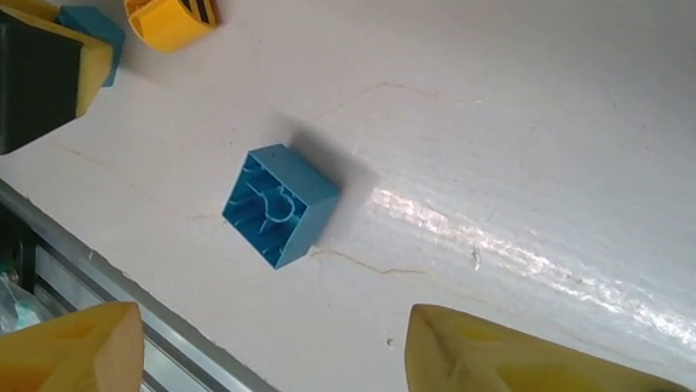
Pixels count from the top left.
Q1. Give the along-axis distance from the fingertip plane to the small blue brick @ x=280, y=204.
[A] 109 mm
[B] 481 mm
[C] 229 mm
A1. A

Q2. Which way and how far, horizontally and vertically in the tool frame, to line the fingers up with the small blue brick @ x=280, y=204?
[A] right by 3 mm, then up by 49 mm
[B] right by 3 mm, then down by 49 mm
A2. B

